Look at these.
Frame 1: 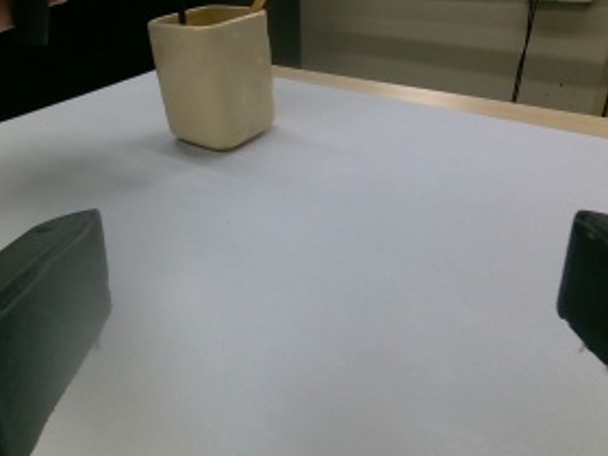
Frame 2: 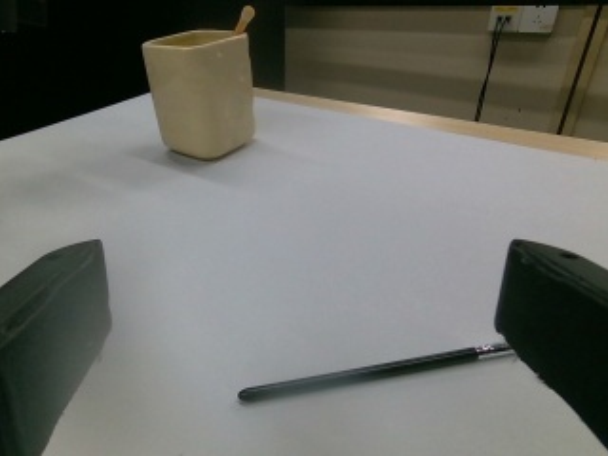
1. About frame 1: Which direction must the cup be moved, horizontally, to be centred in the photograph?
right
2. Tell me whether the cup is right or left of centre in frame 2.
left
